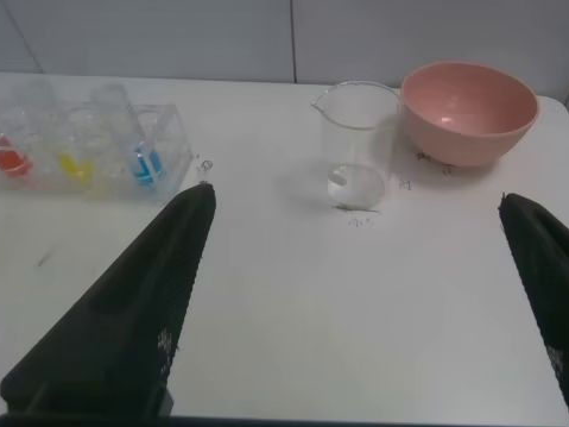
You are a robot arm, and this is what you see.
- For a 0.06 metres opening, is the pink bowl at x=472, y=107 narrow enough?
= No
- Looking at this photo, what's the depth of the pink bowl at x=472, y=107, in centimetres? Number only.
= 48.2
